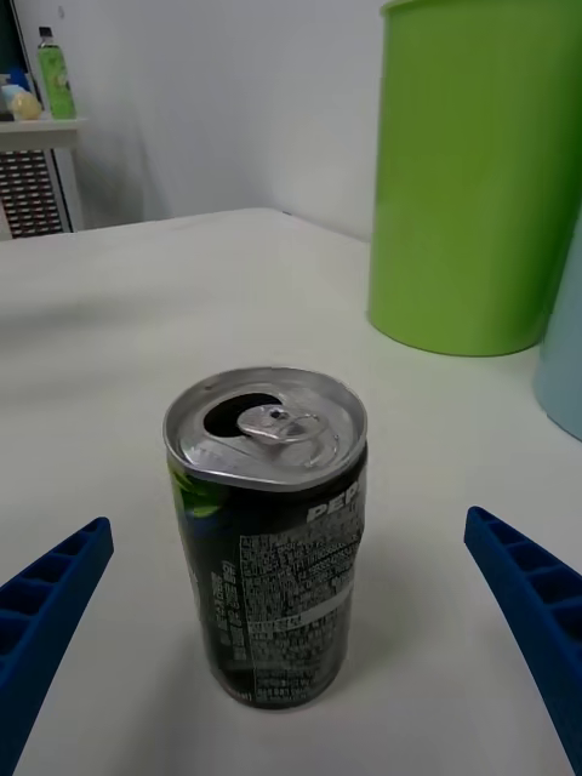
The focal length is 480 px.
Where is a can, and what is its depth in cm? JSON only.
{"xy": [269, 535], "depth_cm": 11.1}
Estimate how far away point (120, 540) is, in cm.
22.0
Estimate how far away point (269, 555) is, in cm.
11.5
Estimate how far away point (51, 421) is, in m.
0.300
